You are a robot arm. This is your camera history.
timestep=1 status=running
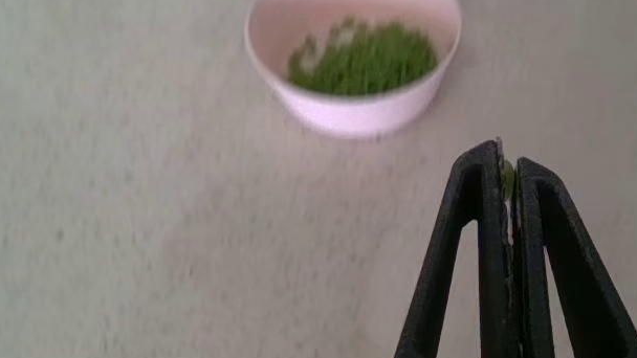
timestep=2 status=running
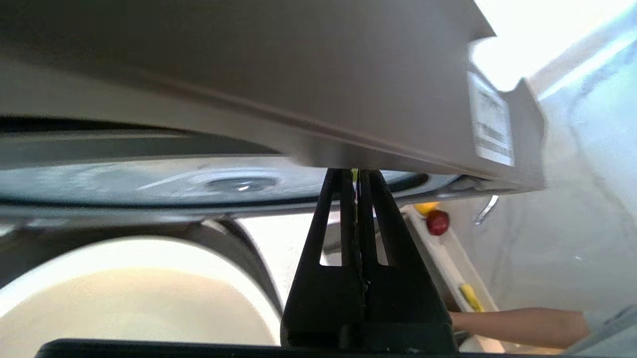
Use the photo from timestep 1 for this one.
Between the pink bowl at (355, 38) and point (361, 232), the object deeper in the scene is the pink bowl at (355, 38).
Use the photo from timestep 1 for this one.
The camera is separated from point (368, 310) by 33.7 cm.
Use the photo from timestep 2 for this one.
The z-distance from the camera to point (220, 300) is 30.4 cm.
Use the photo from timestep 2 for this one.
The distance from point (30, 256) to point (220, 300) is 14.7 cm.
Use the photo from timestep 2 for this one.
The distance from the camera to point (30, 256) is 22.8 cm.
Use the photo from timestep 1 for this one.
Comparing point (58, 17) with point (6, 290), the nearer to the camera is point (6, 290).
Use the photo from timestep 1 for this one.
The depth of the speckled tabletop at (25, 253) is 37.6 cm.
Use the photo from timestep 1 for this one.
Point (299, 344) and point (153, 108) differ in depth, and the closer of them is point (299, 344).
